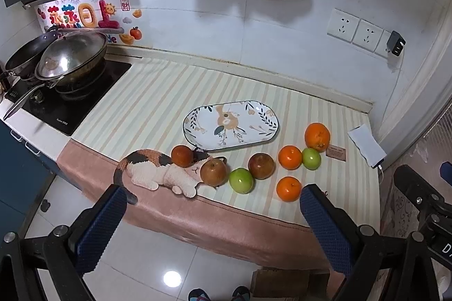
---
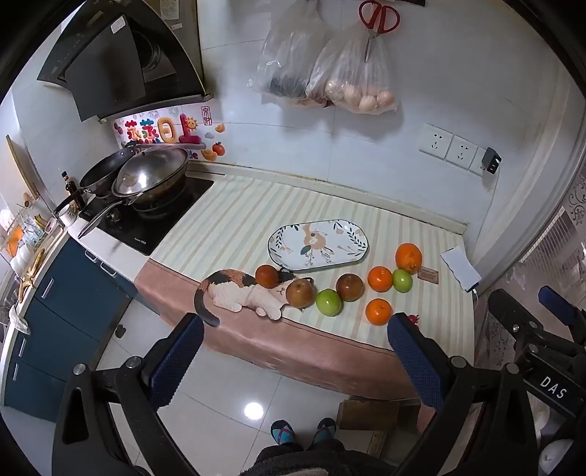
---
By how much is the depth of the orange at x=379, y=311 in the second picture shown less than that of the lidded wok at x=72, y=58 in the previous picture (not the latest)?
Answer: 0.121 m
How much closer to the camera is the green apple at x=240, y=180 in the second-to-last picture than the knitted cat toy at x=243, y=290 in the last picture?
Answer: 0.072 m
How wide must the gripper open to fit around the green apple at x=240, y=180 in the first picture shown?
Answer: Approx. 0.056 m
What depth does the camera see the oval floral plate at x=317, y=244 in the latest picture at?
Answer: Approx. 0.632 m
